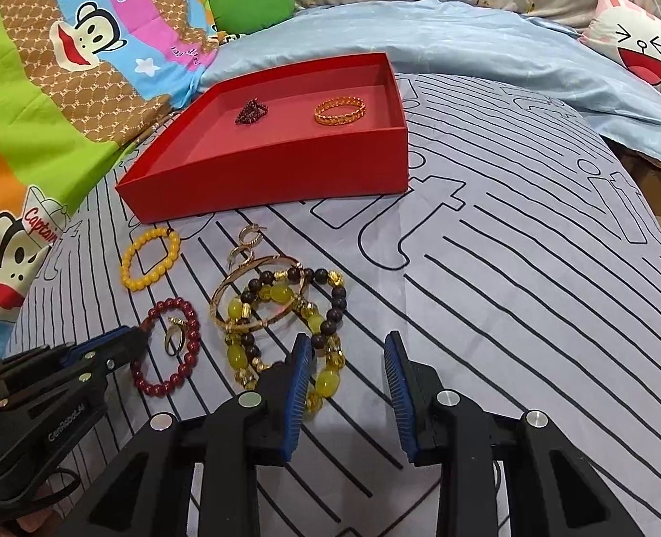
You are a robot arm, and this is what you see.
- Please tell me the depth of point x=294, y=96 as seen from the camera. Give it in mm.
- Approximately 355 mm.
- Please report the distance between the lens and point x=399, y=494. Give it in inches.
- Approximately 3.8 in.
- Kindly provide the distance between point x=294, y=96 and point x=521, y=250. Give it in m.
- About 0.341 m, straight-line.
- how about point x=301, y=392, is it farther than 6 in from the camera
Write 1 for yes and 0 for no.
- 0
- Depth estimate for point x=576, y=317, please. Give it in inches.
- 4.8 in, roughly.
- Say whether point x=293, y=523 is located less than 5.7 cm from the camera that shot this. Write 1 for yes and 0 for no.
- 0
